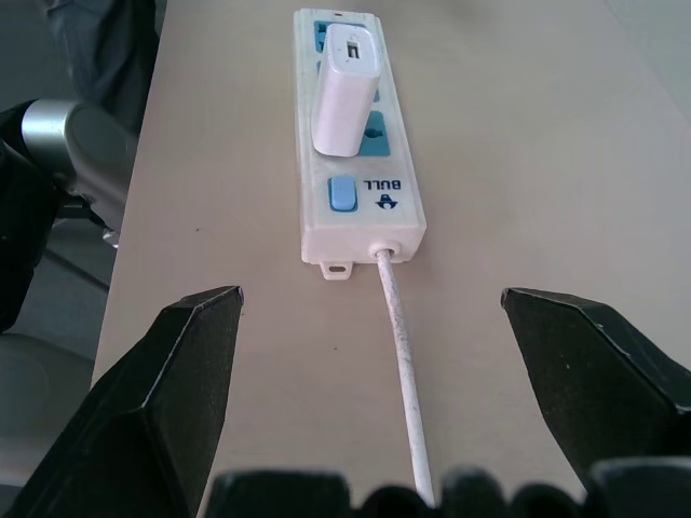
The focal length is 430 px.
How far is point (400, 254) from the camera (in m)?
0.199
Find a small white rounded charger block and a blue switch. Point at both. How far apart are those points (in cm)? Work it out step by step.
Small white rounded charger block: at (351, 64), depth ≈ 17.1 cm
Blue switch: at (341, 186), depth ≈ 18.8 cm
Gap in the image plane ≈ 4.7 cm
Depth gap = 18.8 - 17.1 = 1.7 cm
Straight-line distance = √(gap in the image plane² + depth gap²) = √(4.7² + 1.7²) = 5.0 cm
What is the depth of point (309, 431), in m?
0.164
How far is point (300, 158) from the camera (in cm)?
20.2
